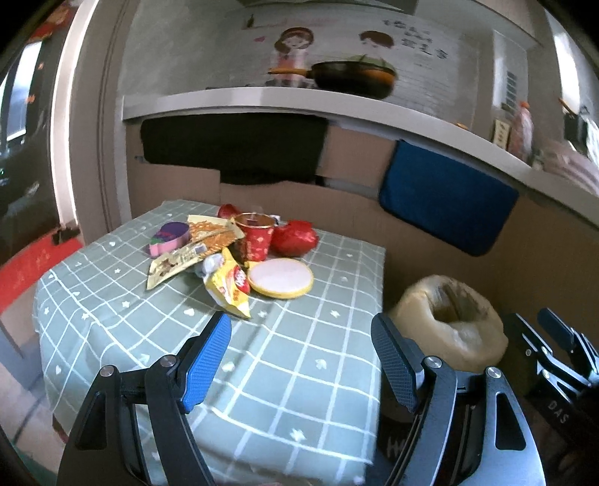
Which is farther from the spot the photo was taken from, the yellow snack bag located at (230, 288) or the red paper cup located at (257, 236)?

The red paper cup

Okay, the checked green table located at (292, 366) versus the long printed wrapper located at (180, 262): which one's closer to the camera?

The checked green table

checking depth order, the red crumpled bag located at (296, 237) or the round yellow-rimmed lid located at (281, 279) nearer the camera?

The round yellow-rimmed lid

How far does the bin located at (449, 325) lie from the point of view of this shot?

0.302 m

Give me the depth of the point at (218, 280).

0.290 m

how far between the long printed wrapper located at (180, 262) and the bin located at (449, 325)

0.438 m

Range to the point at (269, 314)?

0.314 m

